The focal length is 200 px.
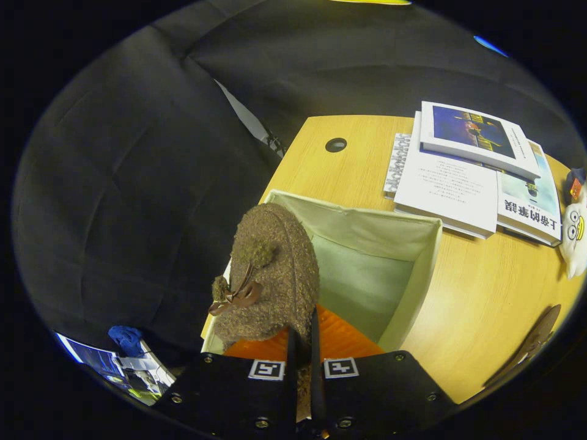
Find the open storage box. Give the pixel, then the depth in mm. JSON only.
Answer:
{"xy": [390, 229], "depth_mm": 193}

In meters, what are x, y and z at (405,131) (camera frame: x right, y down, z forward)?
(0.278, -0.261, 0.404)

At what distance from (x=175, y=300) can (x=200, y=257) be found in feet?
0.87

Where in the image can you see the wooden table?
(488, 299)

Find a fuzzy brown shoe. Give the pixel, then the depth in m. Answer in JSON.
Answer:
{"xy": [271, 274], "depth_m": 0.122}

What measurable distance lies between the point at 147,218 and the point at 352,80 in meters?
0.83

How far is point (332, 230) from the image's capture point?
0.28 m

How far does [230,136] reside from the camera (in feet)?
2.40

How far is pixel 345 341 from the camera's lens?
0.08 metres

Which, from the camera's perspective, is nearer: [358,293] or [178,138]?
[358,293]

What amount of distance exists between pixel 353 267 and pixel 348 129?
0.43m

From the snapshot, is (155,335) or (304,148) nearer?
(304,148)

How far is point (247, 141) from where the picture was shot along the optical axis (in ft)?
2.62

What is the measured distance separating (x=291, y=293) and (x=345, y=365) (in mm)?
60

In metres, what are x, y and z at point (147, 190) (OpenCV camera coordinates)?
(-0.511, -0.122, 0.558)

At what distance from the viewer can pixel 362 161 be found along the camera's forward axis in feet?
1.37

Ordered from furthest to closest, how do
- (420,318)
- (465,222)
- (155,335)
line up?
(155,335) > (420,318) > (465,222)

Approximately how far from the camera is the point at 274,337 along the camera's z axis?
93 millimetres

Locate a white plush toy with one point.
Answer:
(577, 233)

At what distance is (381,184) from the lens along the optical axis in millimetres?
367

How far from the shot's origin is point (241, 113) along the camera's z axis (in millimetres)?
731
